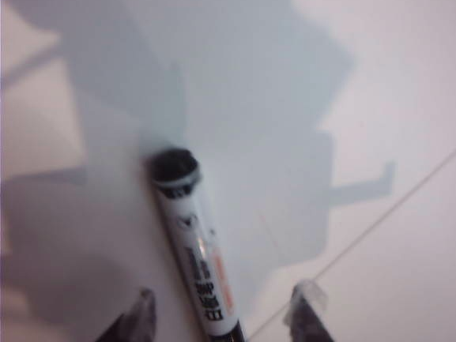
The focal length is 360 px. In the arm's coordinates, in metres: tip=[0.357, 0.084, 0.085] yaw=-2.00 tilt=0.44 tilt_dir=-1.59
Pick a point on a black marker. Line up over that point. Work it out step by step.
Black marker: at (176, 176)
Where the gripper would land: (191, 217)
Error right in the image ≈ -0.004 m
Error up in the image ≈ 0.017 m
Image right, in the arm's axes = (cos(yaw), sin(yaw)) = (cos(-2.00), sin(-2.00)) = (-0.416, -0.909)
Image up, in the arm's axes = (-sin(yaw), cos(yaw)) = (0.909, -0.416)
Move = error right · image right + error up · image up = -0.004 · (-0.416, -0.909) + 0.017 · (0.909, -0.416) = (0.017, -0.003) m
New position = tip + move = (0.357, 0.084) + (0.017, -0.003) = (0.374, 0.081) m
Length of the move = √(0.017² + (-0.003)²) = 0.017 m
Lined up before moving (within 0.02 m)? 0.017 < 0.02, so yes
